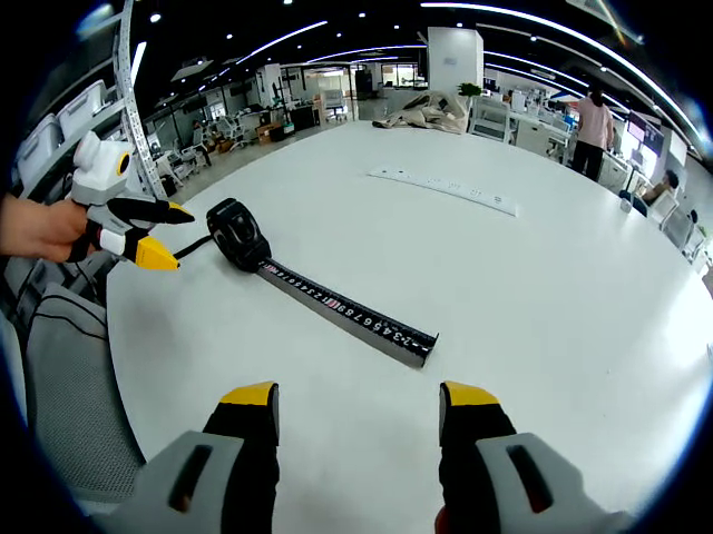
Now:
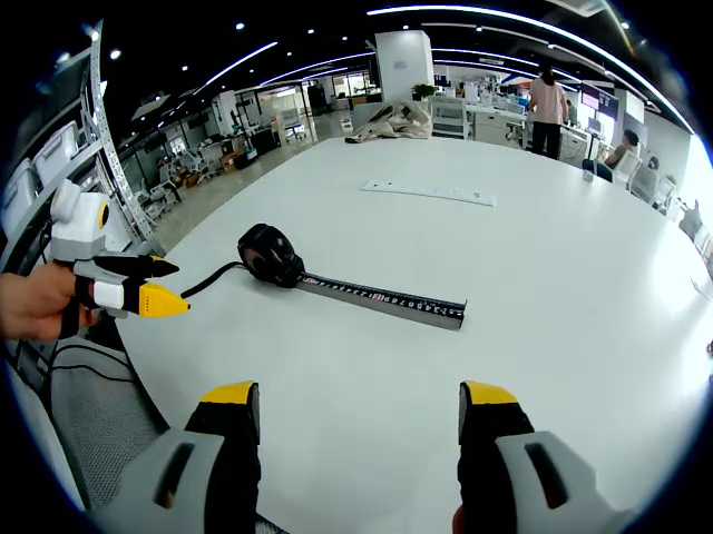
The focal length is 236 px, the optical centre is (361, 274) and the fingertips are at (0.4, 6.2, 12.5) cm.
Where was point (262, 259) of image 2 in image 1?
[223, 237]
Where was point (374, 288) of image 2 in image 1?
[332, 291]
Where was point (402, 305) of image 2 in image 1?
[356, 320]
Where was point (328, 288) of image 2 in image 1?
[284, 281]
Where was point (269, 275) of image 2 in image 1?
[231, 255]
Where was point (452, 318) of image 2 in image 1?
[413, 353]
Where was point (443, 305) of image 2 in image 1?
[408, 332]
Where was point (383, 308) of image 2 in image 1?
[335, 319]
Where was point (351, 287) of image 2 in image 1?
[308, 284]
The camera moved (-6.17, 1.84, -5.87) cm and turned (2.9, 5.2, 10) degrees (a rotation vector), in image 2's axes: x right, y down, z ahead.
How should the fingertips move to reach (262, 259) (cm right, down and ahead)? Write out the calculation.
Match in image 1: (223, 237)
Lens distortion: too large to triangulate
Depth by eye: about 29.7 cm
Right of the camera: about -13.3 cm
Down from the camera: about -2.0 cm
Offset = (right, down, depth) - fingertips = (-13.3, -2.0, 29.7) - (0.4, 6.2, 12.5) = (-13.7, -8.2, 17.2) cm
Would the fingertips close on that exact spot? no
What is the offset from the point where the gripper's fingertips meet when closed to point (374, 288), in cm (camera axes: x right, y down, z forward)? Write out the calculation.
Match in image 1: (332, 291)
Lens distortion: small
Corrected for the turn = (332, 291) rotated by (-2.9, -5.2, -10) degrees = (314, 310)
Shift in x = 314 - 374 = -60 px
Pixels from centre = 314 - 361 = -47 px
Depth = (focal length * move right - pixels from centre * move ahead) / shift = (236 * (-6.17) - (-47) * (-5.87)) / (-60) = (-1456.12 - 275.89) / (-60) = -1732.01 / (-60) = 28.9 cm
Right of the camera = (x - centre x) * depth / focal length = (374 - 361) * 28.9 / 236 = 1.6 cm
Down from the camera = (y - centre y) * depth / focal length = (288 - 274) * 28.9 / 236 = 1.7 cm
Offset = (right, down, depth) - fingertips = (1.6, 1.7, 28.9) - (0.4, 6.2, 12.5) = (1.2, -4.5, 16.4) cm
Would the fingertips close on that exact spot? no
